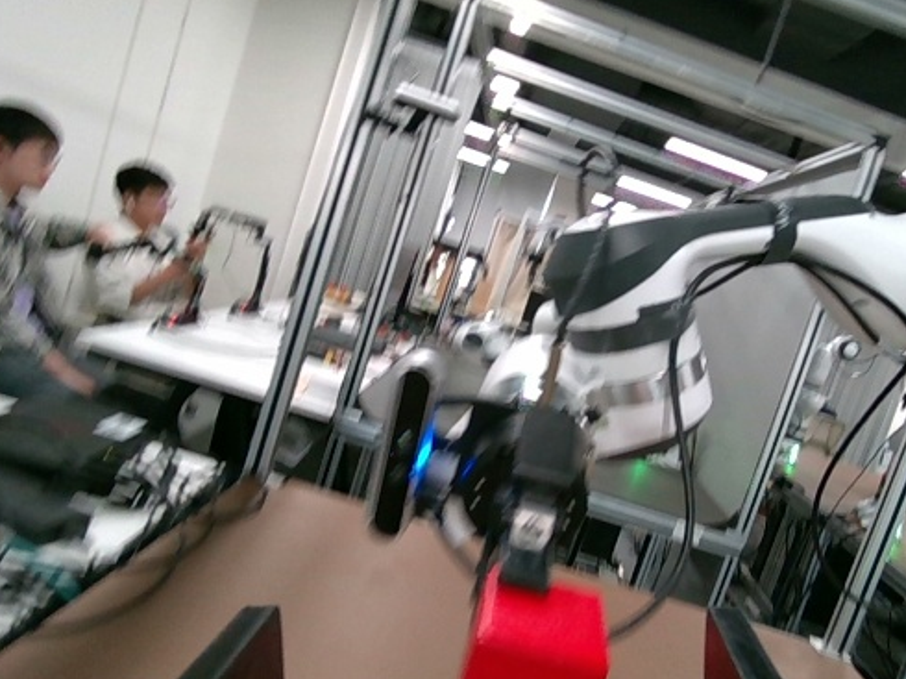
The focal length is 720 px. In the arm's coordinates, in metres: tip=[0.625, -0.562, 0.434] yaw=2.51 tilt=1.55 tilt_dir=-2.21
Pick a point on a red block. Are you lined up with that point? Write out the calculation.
Red block: at (538, 657)
Going straight down, the gripper lands: below the picture
Error right in the picture ≈ 0.041 m
Error up in the picture ≈ 0.180 m
Picture right, in the arm's axes = (cos(yaw), sin(yaw)) = (cos(2.51), sin(2.51)) = (-0.807, 0.590)
Picture up, in the arm's axes = (-sin(yaw), cos(yaw)) = (-0.590, -0.807)
Move = error right × picture right + error up × picture up = 0.041 × (-0.807, 0.590) + 0.180 × (-0.590, -0.807) = (-0.139, -0.121) m
Goal = tip + move = (0.625, -0.562) + (-0.139, -0.121) = (0.486, -0.683) m
Distance to move = √((-0.139)² + (-0.121)²) = 0.184 m
Lined up (within 0.02 m)? 0.184 ≥ 0.02, so no
